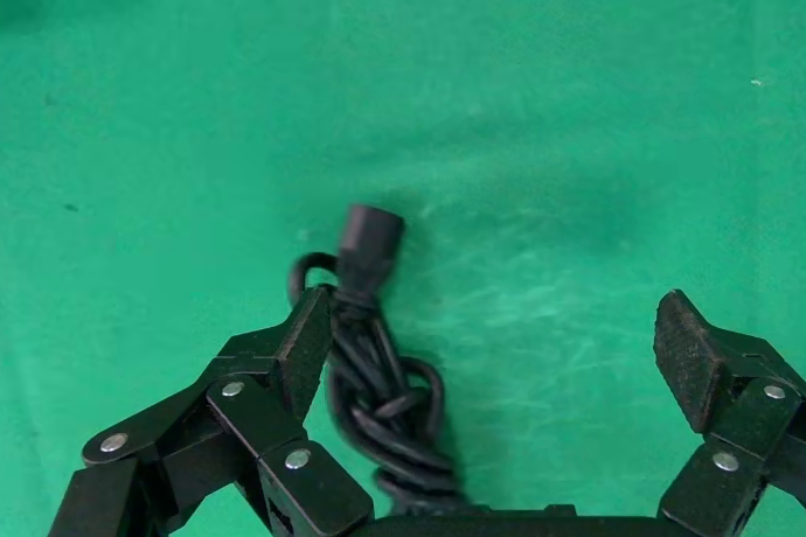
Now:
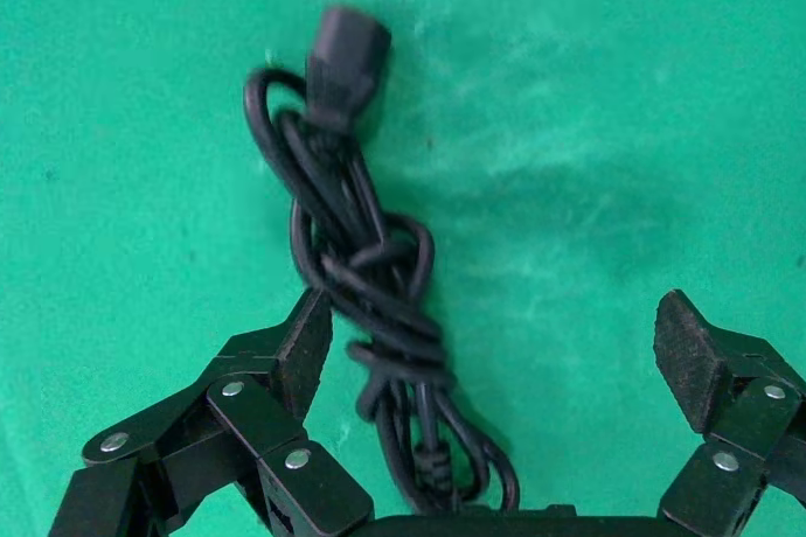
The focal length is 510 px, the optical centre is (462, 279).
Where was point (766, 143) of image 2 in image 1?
hidden
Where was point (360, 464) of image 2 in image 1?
out of view
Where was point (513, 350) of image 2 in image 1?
hidden
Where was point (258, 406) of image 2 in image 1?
on the gripper
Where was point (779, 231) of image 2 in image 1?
hidden
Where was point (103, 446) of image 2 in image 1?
on the gripper
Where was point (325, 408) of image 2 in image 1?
out of view
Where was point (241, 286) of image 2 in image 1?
hidden
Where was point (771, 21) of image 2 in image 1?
[713, 273]
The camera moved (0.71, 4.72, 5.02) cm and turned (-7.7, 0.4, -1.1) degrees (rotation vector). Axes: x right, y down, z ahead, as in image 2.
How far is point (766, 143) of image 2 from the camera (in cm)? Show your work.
Match in image 1: hidden, so can't triangulate
Depth by eye ≈ 15.2 cm
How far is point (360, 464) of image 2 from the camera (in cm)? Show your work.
Match in image 1: out of view, so can't triangulate
Depth by eye ≈ 19.0 cm
